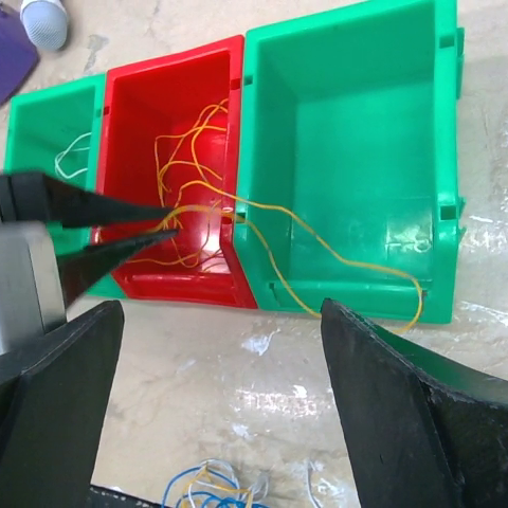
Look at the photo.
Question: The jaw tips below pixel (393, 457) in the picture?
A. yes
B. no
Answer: B.

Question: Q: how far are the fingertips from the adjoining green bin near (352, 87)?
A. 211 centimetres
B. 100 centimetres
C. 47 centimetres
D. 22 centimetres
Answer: D.

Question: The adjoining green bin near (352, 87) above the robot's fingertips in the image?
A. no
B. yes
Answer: B.

